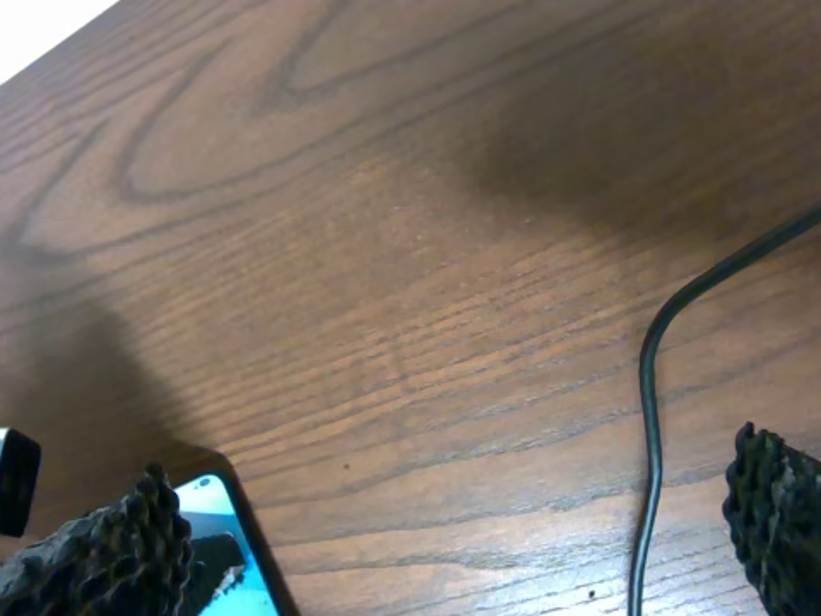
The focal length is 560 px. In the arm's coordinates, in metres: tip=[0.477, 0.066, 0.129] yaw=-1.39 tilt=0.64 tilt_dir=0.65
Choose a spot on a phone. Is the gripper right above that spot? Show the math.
Phone: at (245, 589)
Where the gripper would land: (547, 436)
Offset right in the picture: about -0.137 m
Offset up in the picture: about -0.073 m
Picture right, in the arm's axes = (cos(yaw), sin(yaw)) = (cos(-1.39), sin(-1.39)) = (0.180, -0.984)
Picture up, in the arm's axes = (-sin(yaw), cos(yaw)) = (0.984, 0.180)
Move = offset right * picture right + offset up * picture up = -0.137 * (0.180, -0.984) + (-0.073) * (0.984, 0.180) = (-0.096, 0.122) m
Goal = tip + move = (0.477, 0.066) + (-0.096, 0.122) = (0.381, 0.188) m
Distance to move = sqrt((-0.096)^2 + 0.122^2) = 0.155 m
Lined up (within 0.02 m)? 0.155 >= 0.02, so no
